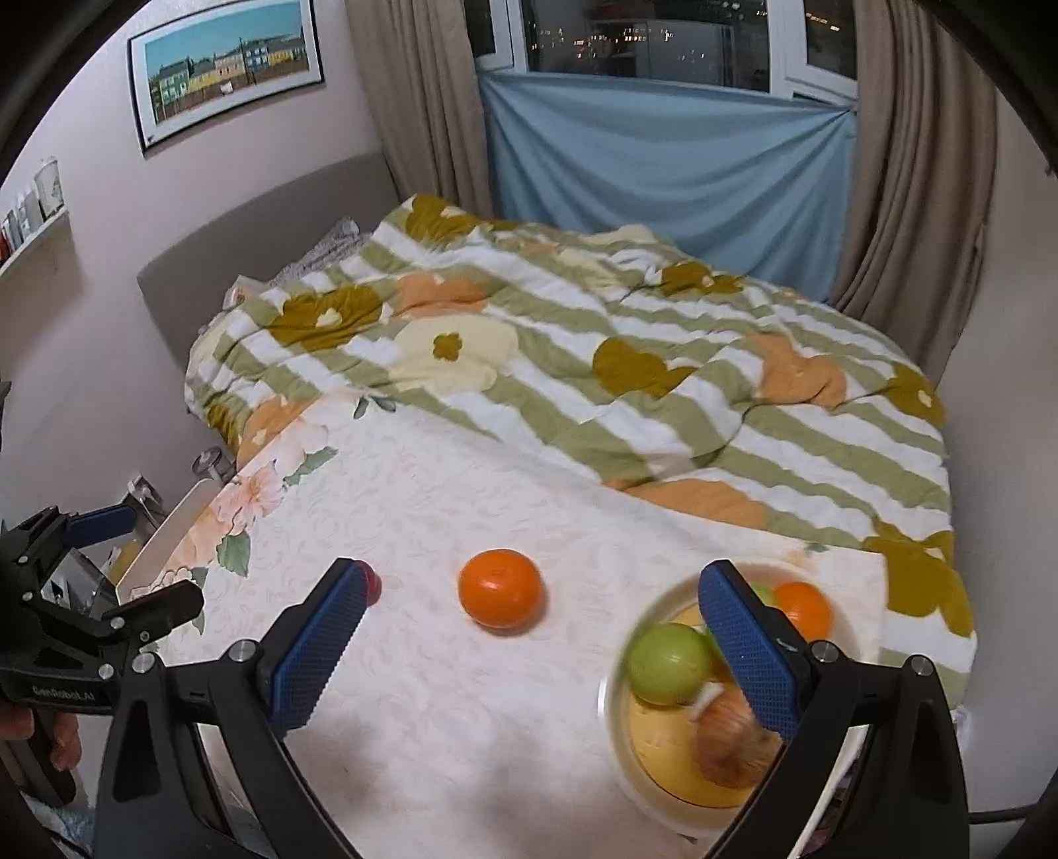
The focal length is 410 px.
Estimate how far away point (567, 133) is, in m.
1.126
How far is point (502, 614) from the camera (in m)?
0.254
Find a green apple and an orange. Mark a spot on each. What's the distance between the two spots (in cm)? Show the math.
Green apple: pixel (670, 660), depth: about 20.2 cm
Orange: pixel (501, 585), depth: about 25.8 cm
Difference in the image plane: about 10.5 cm
Depth difference = 25.8 - 20.2 = 5.6 cm
Distance = sqrt(difference in the image plane^2 + depth difference^2) = sqrt(10.5^2 + 5.6^2) = 11.9 cm
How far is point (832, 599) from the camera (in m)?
0.221
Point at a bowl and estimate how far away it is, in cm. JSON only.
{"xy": [615, 717], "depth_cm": 20.6}
